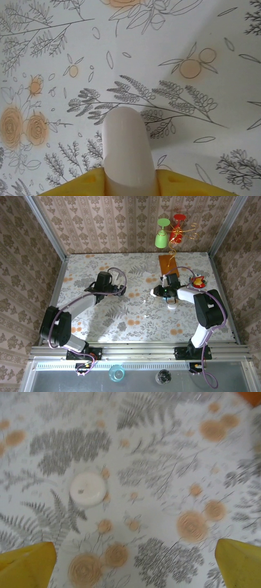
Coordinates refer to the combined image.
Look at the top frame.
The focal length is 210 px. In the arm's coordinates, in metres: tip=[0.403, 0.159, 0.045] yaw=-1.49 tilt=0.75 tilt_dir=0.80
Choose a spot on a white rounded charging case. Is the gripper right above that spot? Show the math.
White rounded charging case: at (126, 143)
Spot straight below the gripper: (132, 180)
Offset right in the image ~ 0.000 m
Offset up in the image ~ 0.017 m
Image right, in the arm's axes = (cos(yaw), sin(yaw)) = (cos(-1.49), sin(-1.49)) = (0.081, -0.997)
Image up, in the arm's axes = (-sin(yaw), cos(yaw)) = (0.997, 0.081)
Move = offset right * image right + offset up * image up = 0.000 * (0.081, -0.997) + 0.017 * (0.997, 0.081) = (0.017, 0.001) m
Goal = tip + move = (0.403, 0.159) + (0.017, 0.001) = (0.420, 0.160) m
Length of the move = sqrt(0.017**2 + 0.001**2) = 0.017 m
Lined up (within 0.02 m)? 0.017 < 0.02, so yes
